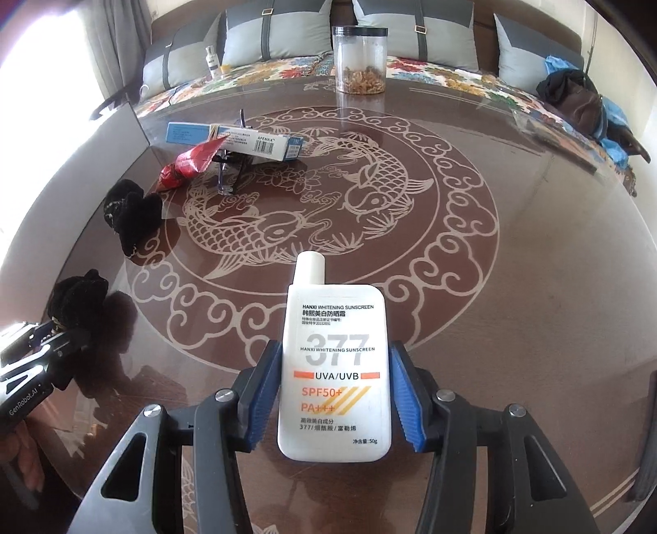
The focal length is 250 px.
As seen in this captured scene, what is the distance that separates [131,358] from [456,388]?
8.55 inches

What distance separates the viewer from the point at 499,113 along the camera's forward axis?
0.976ft

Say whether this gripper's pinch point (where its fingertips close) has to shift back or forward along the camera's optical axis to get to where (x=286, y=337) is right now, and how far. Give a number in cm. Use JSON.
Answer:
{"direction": "back", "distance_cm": 1.9}

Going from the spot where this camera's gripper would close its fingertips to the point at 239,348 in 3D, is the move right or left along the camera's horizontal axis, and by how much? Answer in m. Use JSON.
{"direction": "left", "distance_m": 0.056}

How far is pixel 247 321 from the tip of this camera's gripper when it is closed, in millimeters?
57

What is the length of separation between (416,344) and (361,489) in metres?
0.087

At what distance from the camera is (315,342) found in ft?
0.356

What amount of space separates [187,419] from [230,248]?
13.3cm

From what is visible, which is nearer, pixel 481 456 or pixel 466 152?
pixel 481 456

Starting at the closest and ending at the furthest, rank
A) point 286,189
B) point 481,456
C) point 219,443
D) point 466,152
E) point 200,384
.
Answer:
point 219,443
point 481,456
point 200,384
point 286,189
point 466,152

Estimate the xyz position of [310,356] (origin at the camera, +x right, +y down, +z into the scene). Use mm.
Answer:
(-10, 32, 105)

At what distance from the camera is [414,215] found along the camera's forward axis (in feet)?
0.587

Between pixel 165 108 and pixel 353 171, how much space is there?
612 mm

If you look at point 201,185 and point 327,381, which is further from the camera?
point 201,185

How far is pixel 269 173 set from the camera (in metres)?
0.214

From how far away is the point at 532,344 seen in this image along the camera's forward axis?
0.410ft

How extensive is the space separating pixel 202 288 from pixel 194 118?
1.229 feet

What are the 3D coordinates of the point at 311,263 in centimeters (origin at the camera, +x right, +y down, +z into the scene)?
(-1.2, -1.0, 13.9)

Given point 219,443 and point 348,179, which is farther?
point 348,179

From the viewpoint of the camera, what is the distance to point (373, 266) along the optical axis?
160 mm

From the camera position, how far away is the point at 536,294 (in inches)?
5.56

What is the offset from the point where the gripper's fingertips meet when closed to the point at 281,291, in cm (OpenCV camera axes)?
(-3.3, -3.1, 2.6)

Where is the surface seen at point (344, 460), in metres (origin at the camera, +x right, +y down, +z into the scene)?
(0.005, 0.071, 0.083)

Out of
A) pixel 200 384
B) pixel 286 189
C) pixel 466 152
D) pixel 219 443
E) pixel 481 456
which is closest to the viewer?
pixel 219 443

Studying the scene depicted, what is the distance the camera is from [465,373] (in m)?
0.123

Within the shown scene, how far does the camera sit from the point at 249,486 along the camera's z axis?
0.099 meters

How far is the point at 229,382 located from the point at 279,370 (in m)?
0.050
